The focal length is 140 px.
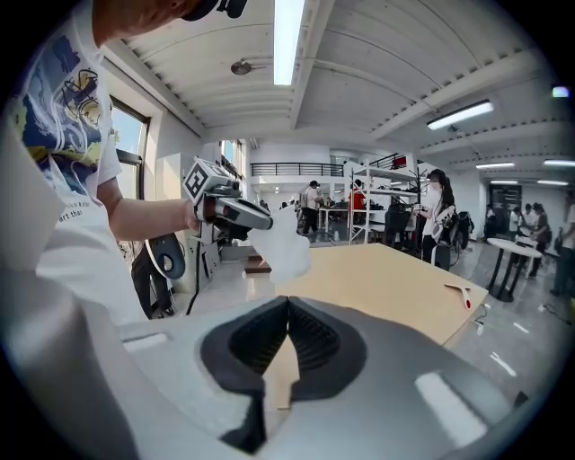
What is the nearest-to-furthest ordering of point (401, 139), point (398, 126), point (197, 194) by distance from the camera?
point (197, 194) < point (398, 126) < point (401, 139)

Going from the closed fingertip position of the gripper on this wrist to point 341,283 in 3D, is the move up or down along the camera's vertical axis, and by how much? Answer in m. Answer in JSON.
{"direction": "down", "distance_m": 0.213}

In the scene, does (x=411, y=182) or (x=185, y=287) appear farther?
(x=411, y=182)

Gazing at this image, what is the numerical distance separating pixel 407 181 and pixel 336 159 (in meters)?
2.849

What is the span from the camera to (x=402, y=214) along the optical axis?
176.2 cm

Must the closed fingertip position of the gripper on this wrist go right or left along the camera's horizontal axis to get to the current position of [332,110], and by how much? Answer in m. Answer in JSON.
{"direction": "right", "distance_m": 0.813}

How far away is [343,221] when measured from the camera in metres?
4.827

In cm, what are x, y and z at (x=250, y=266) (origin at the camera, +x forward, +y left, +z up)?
(232.0, 67.8, -66.9)

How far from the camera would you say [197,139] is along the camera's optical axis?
213.8cm

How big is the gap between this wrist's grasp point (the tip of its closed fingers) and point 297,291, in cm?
52.4

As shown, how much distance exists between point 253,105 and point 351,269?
2.731 meters

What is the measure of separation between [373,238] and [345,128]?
238.8 centimetres

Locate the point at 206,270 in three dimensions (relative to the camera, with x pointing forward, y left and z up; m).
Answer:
(1.820, 1.239, -0.635)

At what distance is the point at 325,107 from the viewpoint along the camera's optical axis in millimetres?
1859

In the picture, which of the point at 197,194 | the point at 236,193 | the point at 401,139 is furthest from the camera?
the point at 401,139

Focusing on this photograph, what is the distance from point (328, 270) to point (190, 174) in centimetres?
76.2

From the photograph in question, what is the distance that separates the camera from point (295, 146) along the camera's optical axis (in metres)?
4.456

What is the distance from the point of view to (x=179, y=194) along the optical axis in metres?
1.327

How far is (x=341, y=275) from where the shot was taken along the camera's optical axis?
27.00 inches

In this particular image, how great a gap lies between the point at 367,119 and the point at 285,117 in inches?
64.12

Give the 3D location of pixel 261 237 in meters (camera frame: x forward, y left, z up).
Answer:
(0.250, 0.049, -0.016)

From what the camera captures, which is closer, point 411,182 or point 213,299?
point 213,299

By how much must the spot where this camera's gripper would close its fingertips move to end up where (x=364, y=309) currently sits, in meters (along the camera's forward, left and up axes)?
(0.307, -0.282, -0.240)

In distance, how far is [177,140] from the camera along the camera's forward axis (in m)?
1.572

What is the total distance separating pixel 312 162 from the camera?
466.6 centimetres

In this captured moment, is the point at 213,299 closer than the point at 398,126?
Yes

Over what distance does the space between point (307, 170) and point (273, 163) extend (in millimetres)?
1269
